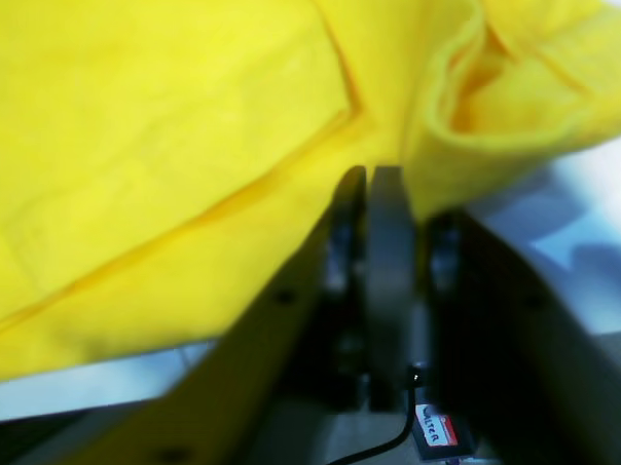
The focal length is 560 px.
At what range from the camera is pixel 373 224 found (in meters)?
0.094

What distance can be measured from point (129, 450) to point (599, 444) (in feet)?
0.159

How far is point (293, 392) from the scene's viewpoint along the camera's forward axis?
0.073m

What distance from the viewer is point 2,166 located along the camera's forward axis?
6.40 inches

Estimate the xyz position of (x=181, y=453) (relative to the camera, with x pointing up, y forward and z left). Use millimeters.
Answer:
(-23, 60, 13)

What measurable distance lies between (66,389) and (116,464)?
0.122m

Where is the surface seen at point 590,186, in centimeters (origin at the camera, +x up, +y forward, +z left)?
(1.0, 10.8, -5.7)

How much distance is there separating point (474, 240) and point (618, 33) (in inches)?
2.00

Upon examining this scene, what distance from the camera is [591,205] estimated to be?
10.9 centimetres

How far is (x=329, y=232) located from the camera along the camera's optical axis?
0.315 feet

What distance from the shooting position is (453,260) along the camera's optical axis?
0.090m

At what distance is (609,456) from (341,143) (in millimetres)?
90

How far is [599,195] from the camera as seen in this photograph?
10.8 centimetres

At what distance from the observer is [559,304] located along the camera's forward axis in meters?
0.077

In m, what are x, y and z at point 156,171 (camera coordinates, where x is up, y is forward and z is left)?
(0.014, 0.142, 0.035)

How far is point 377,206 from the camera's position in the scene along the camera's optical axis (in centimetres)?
9.7
